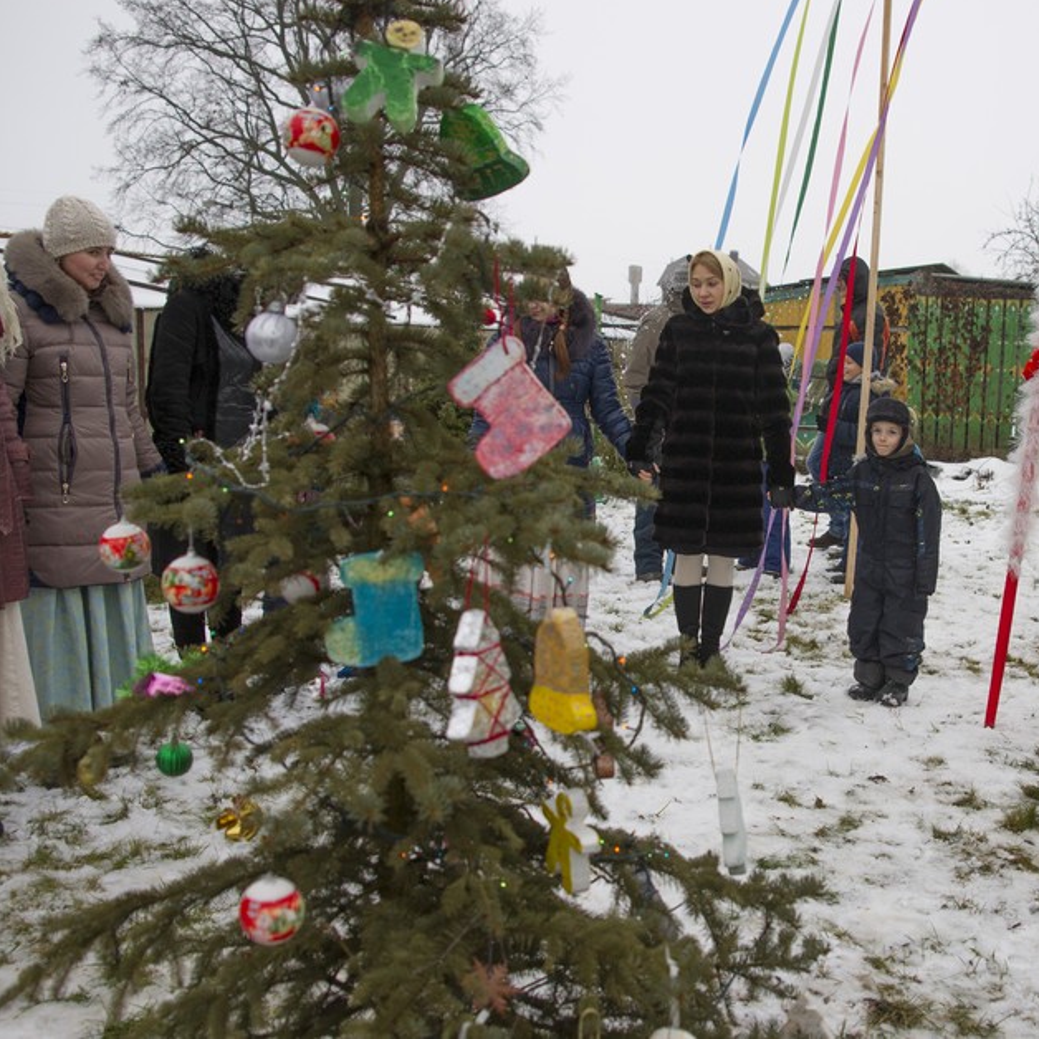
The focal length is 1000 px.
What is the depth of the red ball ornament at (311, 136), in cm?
169.2
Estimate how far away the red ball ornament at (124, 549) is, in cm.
227.0
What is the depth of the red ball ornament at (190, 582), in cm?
186.5
